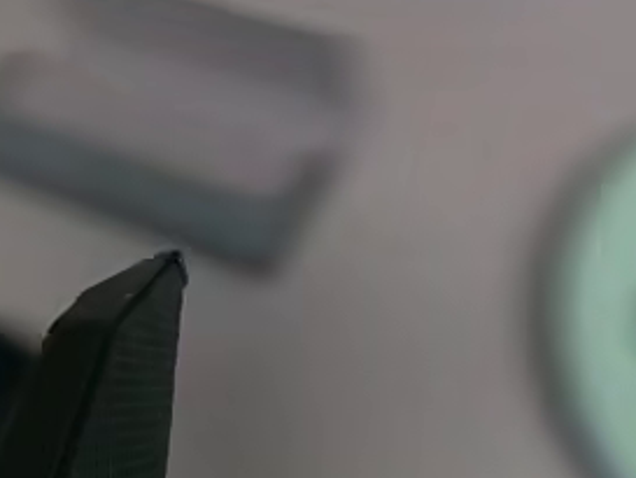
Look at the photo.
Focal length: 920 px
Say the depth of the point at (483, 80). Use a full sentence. The point at (483, 80) lies at roughly 38.9 cm from the camera.
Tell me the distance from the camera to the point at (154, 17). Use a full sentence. The distance from the camera to the point at (154, 17) is 39.6 cm.
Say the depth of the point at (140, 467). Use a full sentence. From the viewpoint of this photo, the point at (140, 467) is 11.3 cm away.
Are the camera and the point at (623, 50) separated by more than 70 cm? No
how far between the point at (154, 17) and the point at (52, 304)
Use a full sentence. Between the point at (154, 17) and the point at (52, 304), the distance is 13.2 cm.
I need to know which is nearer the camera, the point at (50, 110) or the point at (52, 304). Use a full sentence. The point at (50, 110) and the point at (52, 304) differ in depth, and the closer of them is the point at (52, 304).
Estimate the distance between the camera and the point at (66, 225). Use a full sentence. The point at (66, 225) appears at a camera distance of 36.8 cm.
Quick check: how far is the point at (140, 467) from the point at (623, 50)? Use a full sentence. Going straight from the point at (140, 467) to the point at (623, 50) covers 33.5 cm.
